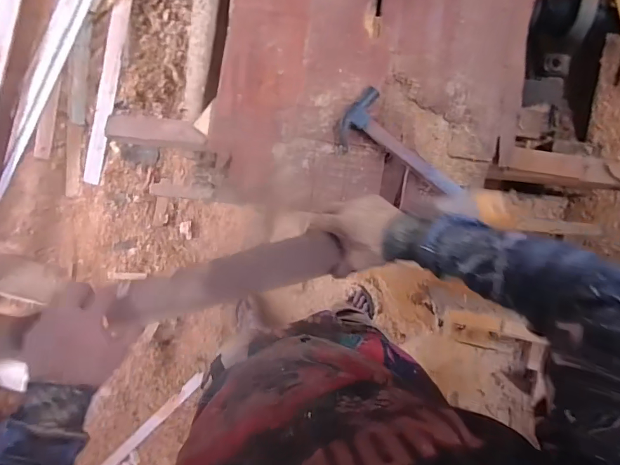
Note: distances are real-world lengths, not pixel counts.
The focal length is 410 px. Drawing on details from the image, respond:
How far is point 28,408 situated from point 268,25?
29.44 inches

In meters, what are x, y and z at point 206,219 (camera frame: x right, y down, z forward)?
(-0.348, -0.040, 1.429)

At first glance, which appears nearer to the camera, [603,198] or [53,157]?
[603,198]

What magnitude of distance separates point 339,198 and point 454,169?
9.16 inches

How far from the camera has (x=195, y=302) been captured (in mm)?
568

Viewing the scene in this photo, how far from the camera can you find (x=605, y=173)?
781mm

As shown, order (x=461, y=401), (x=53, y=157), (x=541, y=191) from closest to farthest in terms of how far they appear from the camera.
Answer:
(x=541, y=191) → (x=461, y=401) → (x=53, y=157)

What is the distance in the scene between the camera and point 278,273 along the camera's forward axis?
586mm

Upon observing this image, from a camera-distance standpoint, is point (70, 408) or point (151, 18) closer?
point (70, 408)

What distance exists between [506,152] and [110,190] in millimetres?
1252

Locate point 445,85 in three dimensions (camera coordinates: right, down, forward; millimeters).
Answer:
(270, -289, 809)

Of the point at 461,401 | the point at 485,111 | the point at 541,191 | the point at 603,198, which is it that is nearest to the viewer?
the point at 485,111

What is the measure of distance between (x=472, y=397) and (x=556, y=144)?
0.83 meters

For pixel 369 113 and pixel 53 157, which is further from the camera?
pixel 53 157

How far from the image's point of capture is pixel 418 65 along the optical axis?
0.82 meters

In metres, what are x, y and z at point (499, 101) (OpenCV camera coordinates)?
(0.368, -0.251, 0.784)

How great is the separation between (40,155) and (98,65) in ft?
1.19

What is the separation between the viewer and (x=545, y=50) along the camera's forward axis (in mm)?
949

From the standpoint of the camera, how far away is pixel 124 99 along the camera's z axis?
1470 mm

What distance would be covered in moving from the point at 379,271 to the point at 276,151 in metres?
0.60

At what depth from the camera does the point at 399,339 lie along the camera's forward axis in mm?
1319

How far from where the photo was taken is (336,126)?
84.1 centimetres

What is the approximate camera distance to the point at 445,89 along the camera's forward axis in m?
0.81
